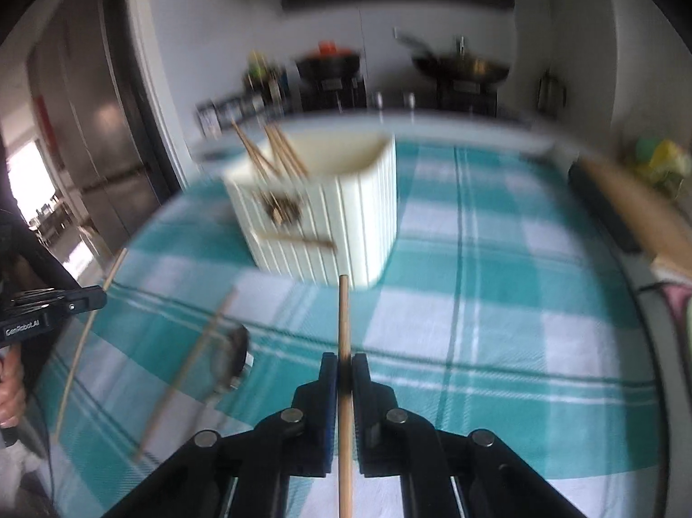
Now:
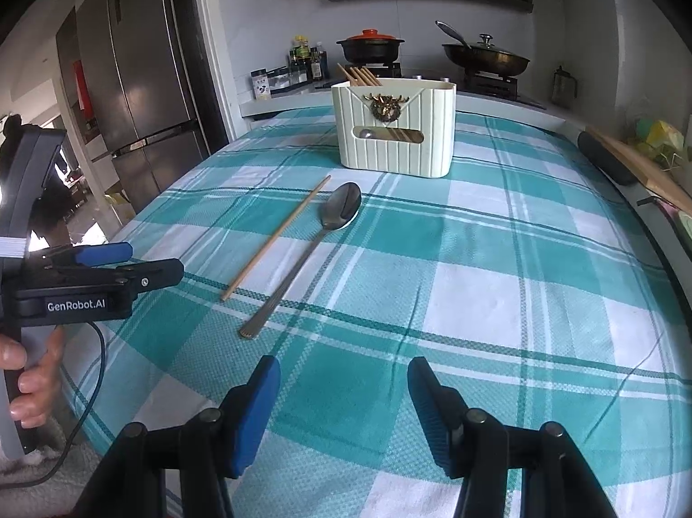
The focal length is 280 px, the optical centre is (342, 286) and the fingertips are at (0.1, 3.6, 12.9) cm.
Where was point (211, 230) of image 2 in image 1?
[129, 364]
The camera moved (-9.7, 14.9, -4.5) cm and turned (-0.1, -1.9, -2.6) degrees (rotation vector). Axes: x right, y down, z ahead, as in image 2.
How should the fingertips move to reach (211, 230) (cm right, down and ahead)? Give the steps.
Match in image 1: (129, 364)
Lens distortion: too large to triangulate
Depth ≈ 31.1 cm
Right of the camera ≈ -16.0 cm
Down from the camera ≈ -6.8 cm
From the fingertips = (right, down, depth) - fingertips = (-16.0, -6.8, 31.1) - (0.1, 3.6, 12.9) = (-16.1, -10.4, 18.2) cm
Between the fingers? no
